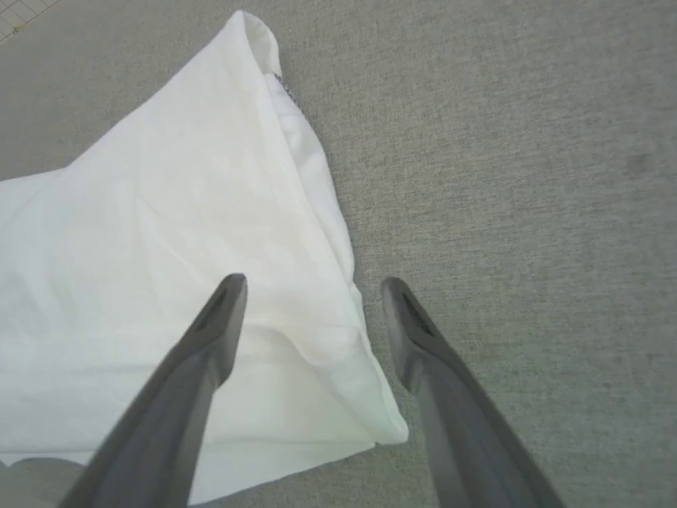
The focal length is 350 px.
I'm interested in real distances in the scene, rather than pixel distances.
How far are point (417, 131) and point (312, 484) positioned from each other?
0.164m

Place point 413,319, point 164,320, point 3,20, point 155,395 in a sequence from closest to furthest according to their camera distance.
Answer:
point 155,395, point 413,319, point 164,320, point 3,20

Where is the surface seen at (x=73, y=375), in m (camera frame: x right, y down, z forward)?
(-0.135, 0.063, 0.161)

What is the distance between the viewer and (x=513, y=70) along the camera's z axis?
15.5 cm

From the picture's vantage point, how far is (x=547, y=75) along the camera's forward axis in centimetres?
15.1

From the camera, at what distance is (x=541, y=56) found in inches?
6.03

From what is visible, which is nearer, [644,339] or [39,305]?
[644,339]

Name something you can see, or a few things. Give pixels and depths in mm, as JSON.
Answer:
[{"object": "garment", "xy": [132, 248], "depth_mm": 156}]

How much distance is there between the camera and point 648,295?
127mm

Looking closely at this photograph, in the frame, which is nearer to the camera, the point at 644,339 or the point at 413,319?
the point at 413,319

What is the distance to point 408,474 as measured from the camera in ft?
0.462

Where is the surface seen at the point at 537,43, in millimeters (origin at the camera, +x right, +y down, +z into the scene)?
(86, -91, 155)

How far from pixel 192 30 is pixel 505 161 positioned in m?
0.195

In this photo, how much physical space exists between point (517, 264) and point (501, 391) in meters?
0.048

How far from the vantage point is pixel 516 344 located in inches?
5.32

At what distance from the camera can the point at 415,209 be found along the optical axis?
0.156 m

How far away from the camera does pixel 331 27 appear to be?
18.9 centimetres

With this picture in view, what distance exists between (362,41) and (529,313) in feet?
0.499
